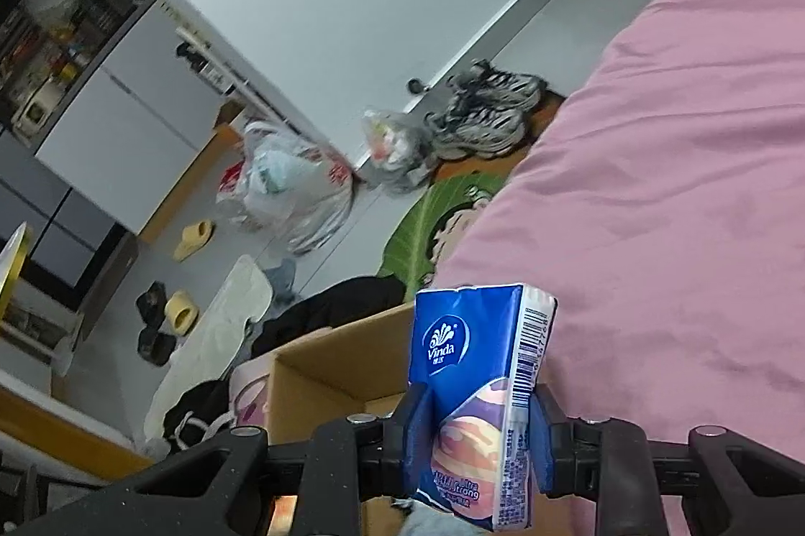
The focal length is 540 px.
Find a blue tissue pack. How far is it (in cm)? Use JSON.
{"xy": [479, 338], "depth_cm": 13.5}
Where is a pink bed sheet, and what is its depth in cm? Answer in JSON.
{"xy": [779, 222], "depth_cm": 28.8}
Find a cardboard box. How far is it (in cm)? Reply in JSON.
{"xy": [355, 368], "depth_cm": 34.1}
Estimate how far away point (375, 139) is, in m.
1.204
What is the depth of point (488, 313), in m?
0.136
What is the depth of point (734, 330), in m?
0.273
